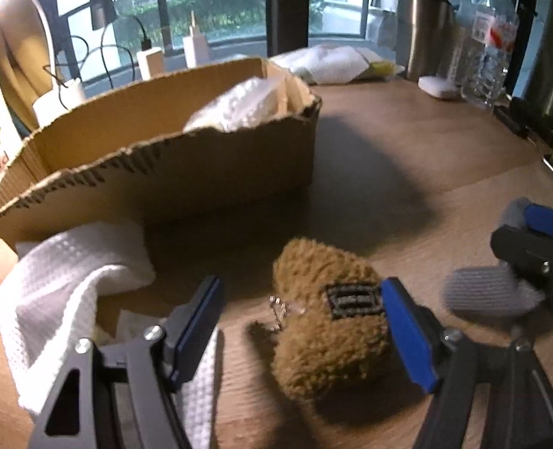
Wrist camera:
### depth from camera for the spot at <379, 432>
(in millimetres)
86

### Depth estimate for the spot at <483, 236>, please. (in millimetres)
149

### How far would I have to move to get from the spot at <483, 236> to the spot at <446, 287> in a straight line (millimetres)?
67

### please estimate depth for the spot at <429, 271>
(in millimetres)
138

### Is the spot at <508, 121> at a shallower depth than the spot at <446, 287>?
No.

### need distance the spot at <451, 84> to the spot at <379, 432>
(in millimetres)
427

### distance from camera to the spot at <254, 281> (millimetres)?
145

